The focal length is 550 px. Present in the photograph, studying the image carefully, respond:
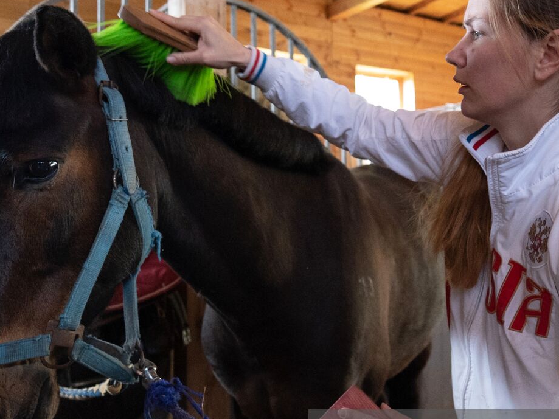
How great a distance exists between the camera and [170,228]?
1196mm

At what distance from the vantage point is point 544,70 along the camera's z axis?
0.91 m

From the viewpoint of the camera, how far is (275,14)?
20.9 ft

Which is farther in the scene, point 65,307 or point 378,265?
point 378,265

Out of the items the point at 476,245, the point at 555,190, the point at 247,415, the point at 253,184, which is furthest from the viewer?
the point at 247,415

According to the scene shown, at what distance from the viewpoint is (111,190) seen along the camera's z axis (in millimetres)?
1022

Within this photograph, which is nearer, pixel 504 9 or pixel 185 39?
pixel 504 9

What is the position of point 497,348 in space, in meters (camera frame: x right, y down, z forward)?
(0.41, 0.26, 1.00)

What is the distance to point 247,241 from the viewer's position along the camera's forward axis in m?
1.28

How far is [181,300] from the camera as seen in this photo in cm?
215

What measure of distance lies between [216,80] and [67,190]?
0.45 meters

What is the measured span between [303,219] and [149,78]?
1.65 ft

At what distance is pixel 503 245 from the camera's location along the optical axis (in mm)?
972

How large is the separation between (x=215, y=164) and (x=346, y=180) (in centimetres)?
52

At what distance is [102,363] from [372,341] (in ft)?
2.59

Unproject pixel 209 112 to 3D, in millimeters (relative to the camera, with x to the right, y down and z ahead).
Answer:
(-151, -211, 1232)

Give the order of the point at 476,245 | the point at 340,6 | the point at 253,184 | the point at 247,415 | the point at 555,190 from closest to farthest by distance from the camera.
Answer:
the point at 555,190, the point at 476,245, the point at 253,184, the point at 247,415, the point at 340,6

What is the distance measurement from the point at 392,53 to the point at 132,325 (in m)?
6.91

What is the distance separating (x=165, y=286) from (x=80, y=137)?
963mm

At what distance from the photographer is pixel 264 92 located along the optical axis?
4.38 ft

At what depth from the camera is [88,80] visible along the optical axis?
1.06 m

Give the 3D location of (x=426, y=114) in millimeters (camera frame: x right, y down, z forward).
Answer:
(357, -230, 1336)
